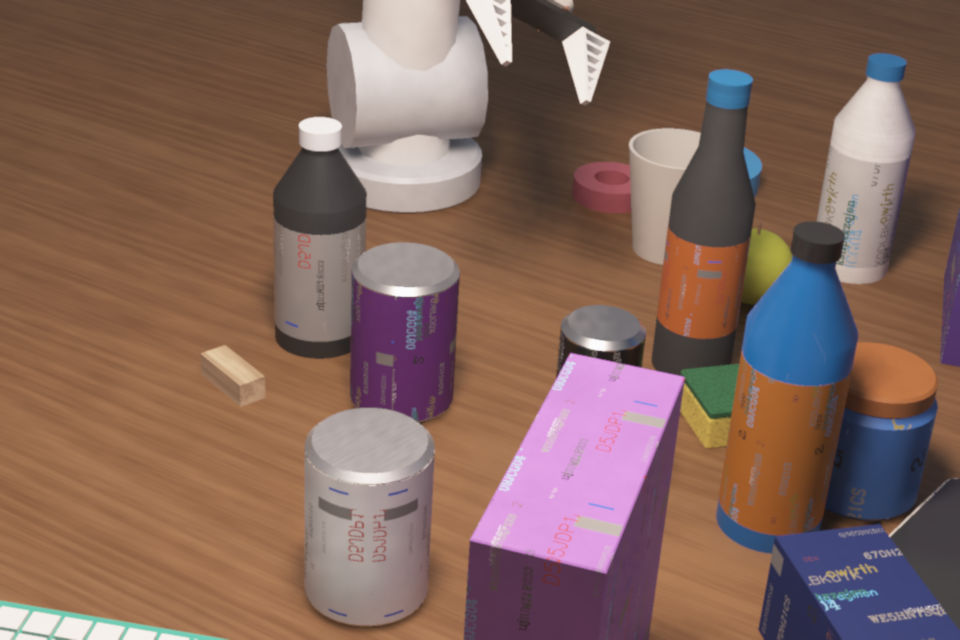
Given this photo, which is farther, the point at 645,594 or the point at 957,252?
the point at 957,252

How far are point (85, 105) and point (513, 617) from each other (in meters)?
1.025

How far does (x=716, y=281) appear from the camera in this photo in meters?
1.140

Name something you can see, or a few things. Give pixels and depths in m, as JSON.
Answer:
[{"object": "block", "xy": [233, 375], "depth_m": 1.127}]

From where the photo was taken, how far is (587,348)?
0.967m

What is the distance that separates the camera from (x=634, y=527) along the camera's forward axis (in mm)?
734

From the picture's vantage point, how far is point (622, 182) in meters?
1.464

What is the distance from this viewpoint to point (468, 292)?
128.7cm

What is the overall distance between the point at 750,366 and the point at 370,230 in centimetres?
49.5

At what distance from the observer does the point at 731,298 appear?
1.153 m

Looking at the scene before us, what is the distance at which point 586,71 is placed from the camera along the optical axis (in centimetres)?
111.1

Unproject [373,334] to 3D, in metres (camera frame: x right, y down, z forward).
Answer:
(-0.072, 0.010, 1.081)

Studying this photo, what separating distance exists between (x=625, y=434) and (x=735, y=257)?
40.1 centimetres

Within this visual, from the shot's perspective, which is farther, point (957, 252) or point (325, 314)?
point (957, 252)

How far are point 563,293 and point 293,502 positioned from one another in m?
0.352

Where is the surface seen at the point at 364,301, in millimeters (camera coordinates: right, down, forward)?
(-78, -12, 1074)

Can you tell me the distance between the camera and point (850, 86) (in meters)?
1.734

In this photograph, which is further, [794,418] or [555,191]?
[555,191]
